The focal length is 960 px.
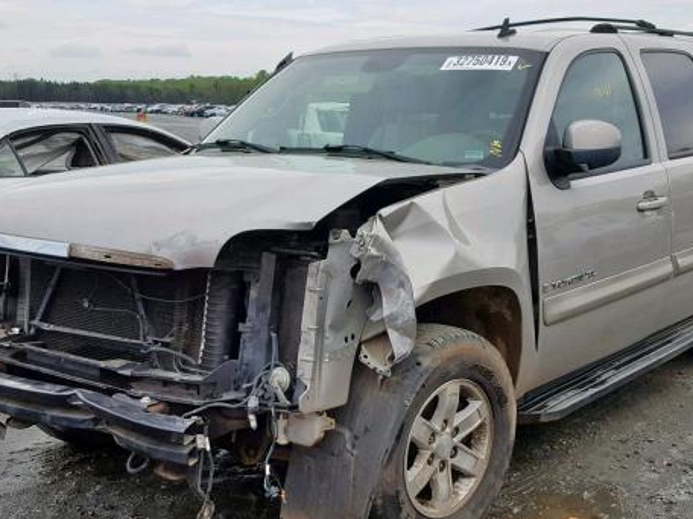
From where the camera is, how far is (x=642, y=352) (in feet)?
16.4

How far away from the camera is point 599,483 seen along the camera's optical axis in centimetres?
427

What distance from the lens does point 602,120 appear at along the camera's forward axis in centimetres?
448

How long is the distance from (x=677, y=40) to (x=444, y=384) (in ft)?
10.2

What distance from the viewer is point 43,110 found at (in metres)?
7.93

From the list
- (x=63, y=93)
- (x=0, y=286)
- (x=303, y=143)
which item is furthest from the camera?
(x=63, y=93)

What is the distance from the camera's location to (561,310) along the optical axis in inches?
162

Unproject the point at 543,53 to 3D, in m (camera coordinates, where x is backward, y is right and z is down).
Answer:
(-4.35, 0.89, -0.93)

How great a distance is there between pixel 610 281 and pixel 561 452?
897 mm

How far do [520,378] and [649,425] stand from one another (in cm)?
142

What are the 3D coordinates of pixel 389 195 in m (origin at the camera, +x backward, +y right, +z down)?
(-3.47, 0.16, -0.23)

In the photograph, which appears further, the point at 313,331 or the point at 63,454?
the point at 63,454

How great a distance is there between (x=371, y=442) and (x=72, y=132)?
5.15 m

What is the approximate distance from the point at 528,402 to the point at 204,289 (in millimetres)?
1693

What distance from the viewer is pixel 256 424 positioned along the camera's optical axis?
3.05 meters

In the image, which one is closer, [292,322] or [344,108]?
[292,322]

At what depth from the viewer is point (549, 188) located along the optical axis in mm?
4020

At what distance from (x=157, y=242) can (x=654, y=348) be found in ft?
10.1

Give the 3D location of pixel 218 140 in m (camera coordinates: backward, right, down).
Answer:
(-4.82, -0.64, -0.60)

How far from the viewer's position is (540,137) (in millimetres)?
4071

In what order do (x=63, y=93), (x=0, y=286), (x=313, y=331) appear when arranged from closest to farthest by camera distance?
(x=313, y=331), (x=0, y=286), (x=63, y=93)

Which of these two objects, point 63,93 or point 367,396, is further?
point 63,93

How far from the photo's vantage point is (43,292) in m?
3.69
